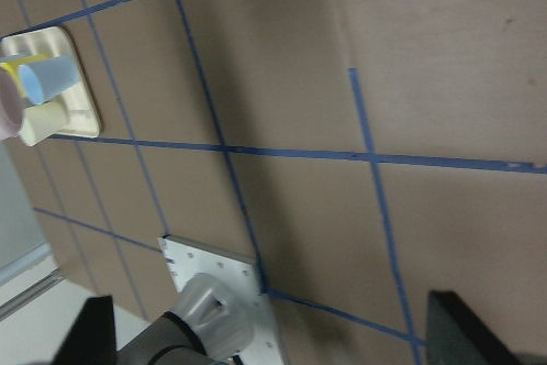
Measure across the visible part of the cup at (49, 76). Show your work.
True span ≈ 6.6 cm
Edges: (44, 60), (55, 95)
Span in the image = sqrt((55 - 44)^2 + (95 - 60)^2) = 37 px
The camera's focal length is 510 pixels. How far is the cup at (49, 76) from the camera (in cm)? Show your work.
Depth = focal length * true span / span in the image = 510 * 6.6 / 37 = 91.0 cm
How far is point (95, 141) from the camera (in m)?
1.020
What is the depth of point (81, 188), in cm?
117.5
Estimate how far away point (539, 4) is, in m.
0.378
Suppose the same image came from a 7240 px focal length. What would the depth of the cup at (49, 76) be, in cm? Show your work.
Depth = focal length * true span / span in the image = 7240 * 6.6 / 37 = 1291.5 cm
